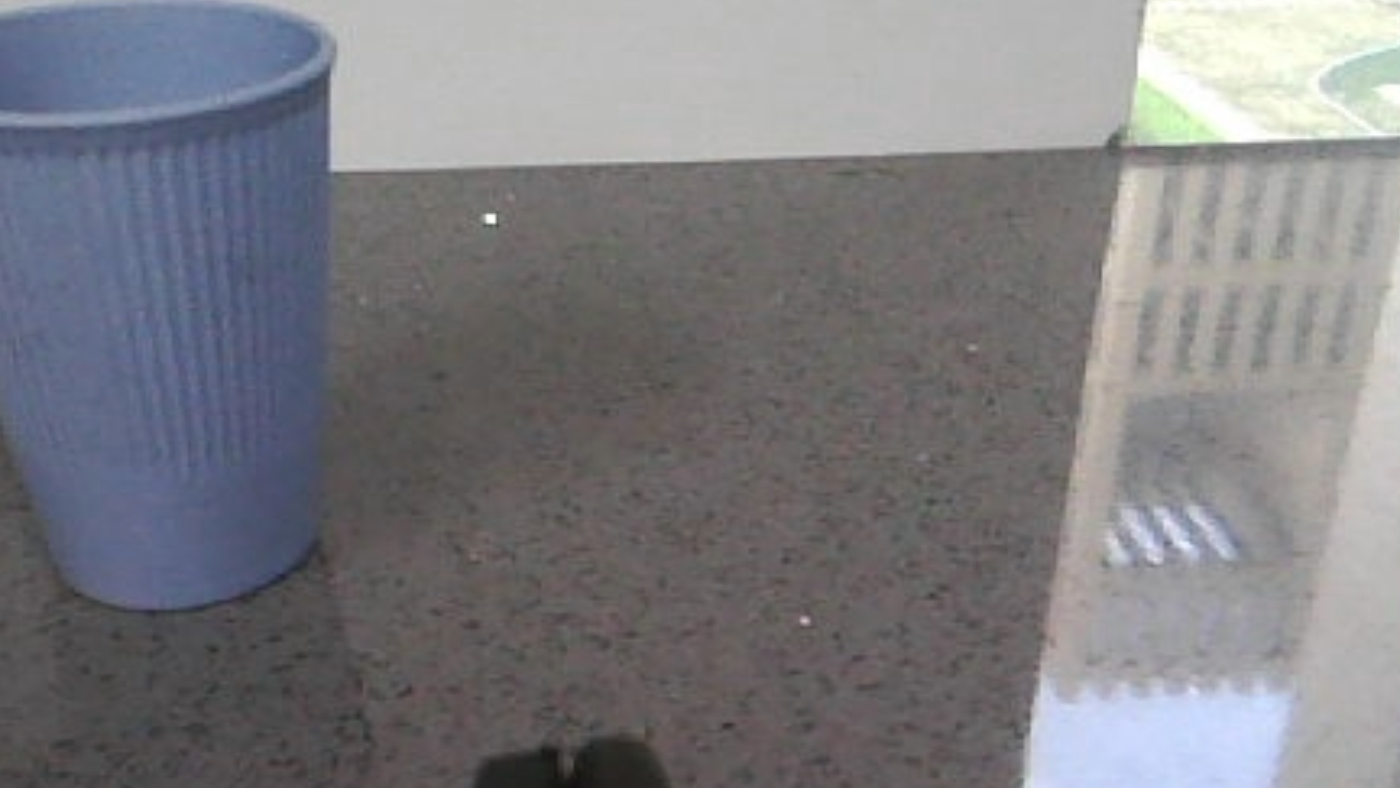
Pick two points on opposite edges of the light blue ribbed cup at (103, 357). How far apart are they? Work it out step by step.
Actual size ≈ 12.1 cm
Opposite edges: (103, 1), (103, 598)
Apparent size = 598 − 1 = 597 px
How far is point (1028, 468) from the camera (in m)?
0.370
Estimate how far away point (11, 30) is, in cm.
31.7
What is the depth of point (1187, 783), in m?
0.274
